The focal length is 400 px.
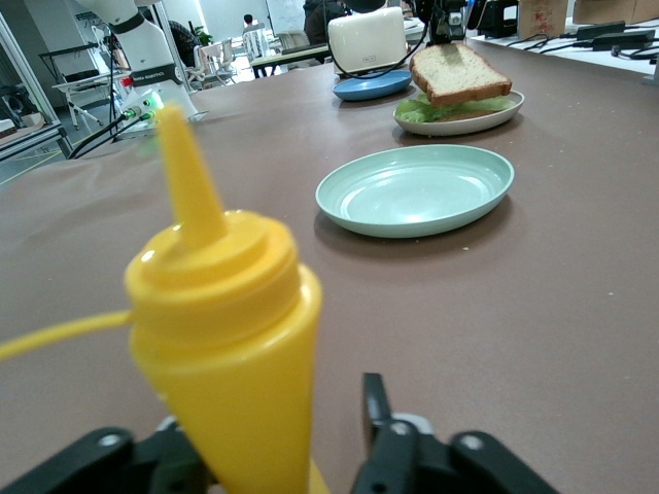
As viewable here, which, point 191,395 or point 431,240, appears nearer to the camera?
point 191,395

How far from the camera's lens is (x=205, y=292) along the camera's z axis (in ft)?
0.229

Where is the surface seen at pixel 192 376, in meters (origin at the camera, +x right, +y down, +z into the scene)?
(-0.026, 0.024, 0.073)

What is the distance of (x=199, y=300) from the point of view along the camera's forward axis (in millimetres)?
69

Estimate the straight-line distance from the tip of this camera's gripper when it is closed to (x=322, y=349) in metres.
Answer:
0.099

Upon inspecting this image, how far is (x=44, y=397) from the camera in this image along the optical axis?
0.896 ft

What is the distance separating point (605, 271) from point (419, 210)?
162mm

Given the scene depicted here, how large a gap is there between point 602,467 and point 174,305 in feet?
0.641

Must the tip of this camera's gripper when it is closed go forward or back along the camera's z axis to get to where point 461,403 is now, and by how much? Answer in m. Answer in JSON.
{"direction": "forward", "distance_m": 0.046}

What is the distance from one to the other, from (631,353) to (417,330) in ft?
0.384

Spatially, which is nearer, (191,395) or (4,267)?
(191,395)

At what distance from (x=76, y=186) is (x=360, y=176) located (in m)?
0.575

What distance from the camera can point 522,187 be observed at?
40.4cm

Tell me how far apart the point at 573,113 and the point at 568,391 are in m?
0.507

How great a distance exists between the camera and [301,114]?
35.53 inches

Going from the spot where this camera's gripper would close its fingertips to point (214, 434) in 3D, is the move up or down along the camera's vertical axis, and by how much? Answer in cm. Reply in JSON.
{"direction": "up", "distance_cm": 2.0}

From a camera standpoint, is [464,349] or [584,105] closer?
[464,349]

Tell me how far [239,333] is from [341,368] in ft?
0.602

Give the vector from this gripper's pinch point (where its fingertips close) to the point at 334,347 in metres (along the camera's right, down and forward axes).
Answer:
(0.012, 0.005, 0.099)

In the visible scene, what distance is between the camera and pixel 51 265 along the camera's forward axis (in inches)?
18.14

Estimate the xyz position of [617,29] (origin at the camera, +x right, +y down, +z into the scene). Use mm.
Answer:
(673, -518, 933)

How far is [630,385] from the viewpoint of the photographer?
0.200 metres

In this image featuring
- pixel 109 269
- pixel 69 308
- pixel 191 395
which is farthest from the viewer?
pixel 109 269

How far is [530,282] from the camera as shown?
28.0 centimetres

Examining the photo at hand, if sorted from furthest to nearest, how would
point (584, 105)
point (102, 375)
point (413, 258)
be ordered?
point (584, 105) → point (413, 258) → point (102, 375)

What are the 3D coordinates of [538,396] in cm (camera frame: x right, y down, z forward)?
(10.6, 7.7, 20.4)

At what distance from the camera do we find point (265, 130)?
0.840 m
